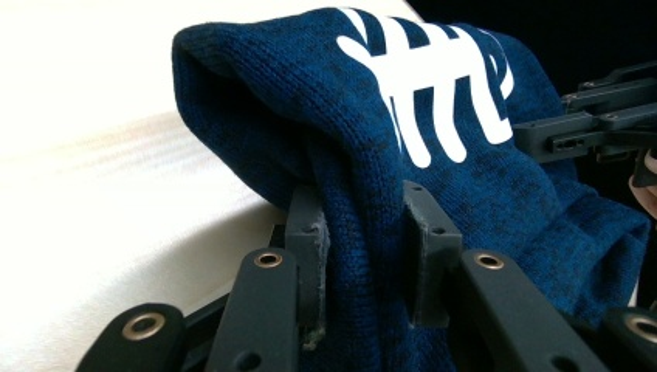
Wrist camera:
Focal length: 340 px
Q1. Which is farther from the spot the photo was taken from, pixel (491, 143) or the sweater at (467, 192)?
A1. Pixel (491, 143).

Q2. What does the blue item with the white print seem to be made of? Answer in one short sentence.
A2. It seems to be made of knitted fabric.

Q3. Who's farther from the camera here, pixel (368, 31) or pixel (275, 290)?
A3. Pixel (368, 31).

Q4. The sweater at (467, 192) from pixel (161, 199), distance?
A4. 5.6 in.

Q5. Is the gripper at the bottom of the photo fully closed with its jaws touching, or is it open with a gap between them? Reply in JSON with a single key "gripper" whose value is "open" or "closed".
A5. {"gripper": "open"}

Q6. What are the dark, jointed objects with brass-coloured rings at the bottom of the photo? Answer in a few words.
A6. Robot gripper jaws

